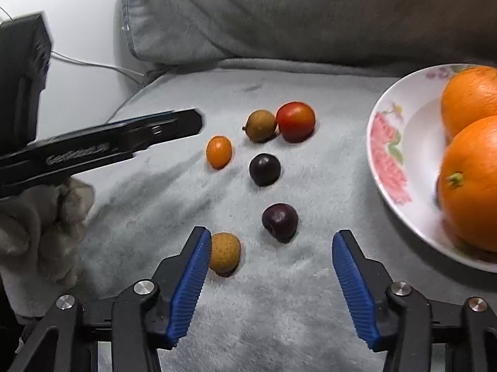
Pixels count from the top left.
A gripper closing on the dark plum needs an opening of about 0.025 meters.
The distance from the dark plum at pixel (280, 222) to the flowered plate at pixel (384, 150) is 0.081 meters.
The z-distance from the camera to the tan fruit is 0.167 meters.
